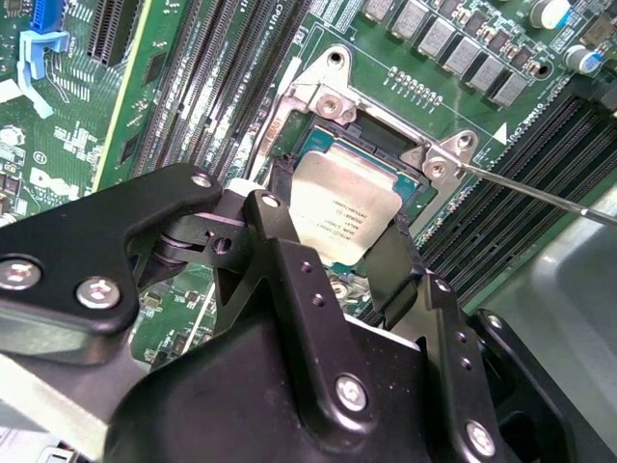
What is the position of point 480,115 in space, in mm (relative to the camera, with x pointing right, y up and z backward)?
(62, 41, -135)

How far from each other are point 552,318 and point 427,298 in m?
0.078

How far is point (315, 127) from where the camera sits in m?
0.134

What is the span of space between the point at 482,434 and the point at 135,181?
9.1 centimetres

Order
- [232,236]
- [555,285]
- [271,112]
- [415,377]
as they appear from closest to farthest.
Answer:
[415,377] < [232,236] < [271,112] < [555,285]

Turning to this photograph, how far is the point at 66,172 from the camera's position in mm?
152

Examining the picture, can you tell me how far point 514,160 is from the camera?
0.143m

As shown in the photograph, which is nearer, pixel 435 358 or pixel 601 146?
pixel 435 358

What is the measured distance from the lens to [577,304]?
14.8 centimetres

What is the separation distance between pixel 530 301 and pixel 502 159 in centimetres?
6.5

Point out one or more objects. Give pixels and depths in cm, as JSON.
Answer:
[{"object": "thin locking lever", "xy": [540, 194], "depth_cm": 14.9}, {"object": "cpu", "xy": [343, 213], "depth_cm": 14.7}]

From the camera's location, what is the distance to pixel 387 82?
0.426 feet

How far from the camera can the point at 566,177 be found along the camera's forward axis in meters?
0.145

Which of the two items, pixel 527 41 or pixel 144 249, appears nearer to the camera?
pixel 144 249

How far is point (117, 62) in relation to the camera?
123 millimetres

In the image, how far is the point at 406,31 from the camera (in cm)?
11.6

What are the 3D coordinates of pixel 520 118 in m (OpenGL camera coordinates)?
(0.076, 0.040, -0.135)

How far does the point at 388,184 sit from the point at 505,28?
0.062 m
